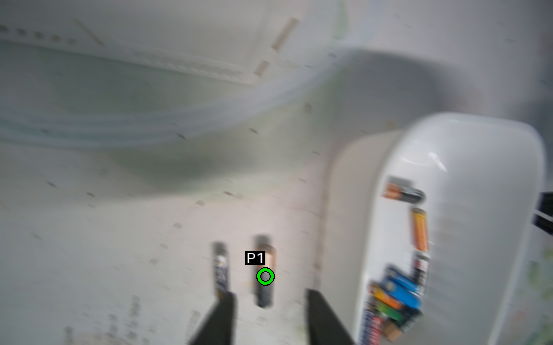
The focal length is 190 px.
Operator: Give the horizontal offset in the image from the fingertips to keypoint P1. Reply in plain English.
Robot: 0.4 cm to the left, roughly.
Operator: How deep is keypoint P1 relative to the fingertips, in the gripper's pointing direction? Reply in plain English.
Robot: That'd be 4.7 cm.
